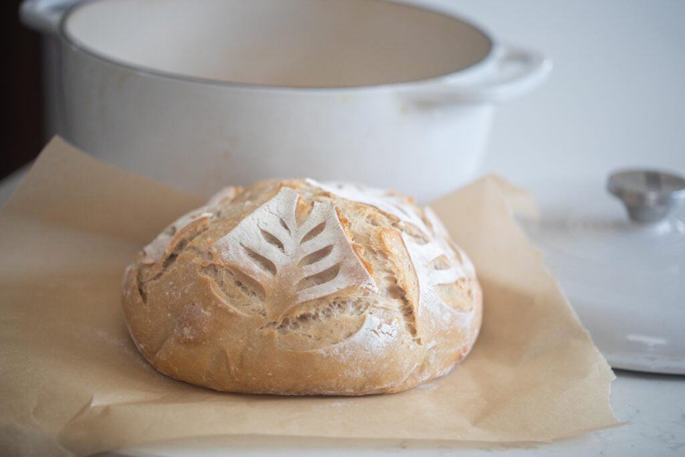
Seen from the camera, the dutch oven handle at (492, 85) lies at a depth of 74.1cm.
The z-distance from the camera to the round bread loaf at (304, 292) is 62.1cm.
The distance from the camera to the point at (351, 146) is 73.7cm.
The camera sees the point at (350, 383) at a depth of 61.7cm.
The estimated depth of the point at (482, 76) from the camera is 76.7cm.
